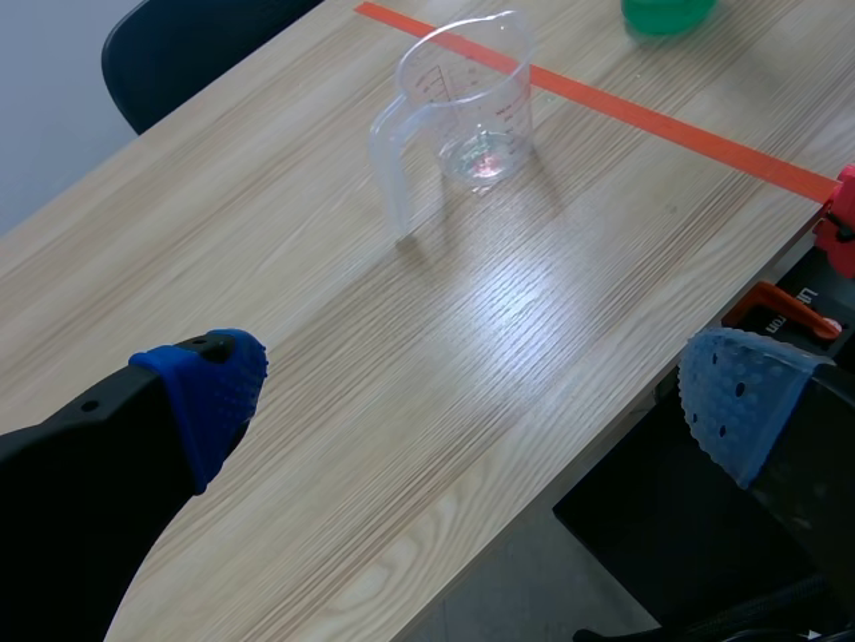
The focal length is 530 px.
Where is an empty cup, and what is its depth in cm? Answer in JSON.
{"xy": [469, 115], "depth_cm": 33.3}
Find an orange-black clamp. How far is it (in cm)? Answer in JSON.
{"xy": [788, 314], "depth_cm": 48.4}
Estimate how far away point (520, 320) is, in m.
0.329
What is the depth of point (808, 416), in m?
0.080
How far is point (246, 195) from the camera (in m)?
0.477
